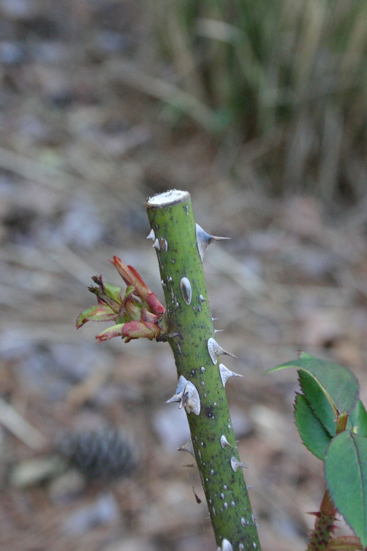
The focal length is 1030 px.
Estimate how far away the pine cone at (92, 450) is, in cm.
71.2
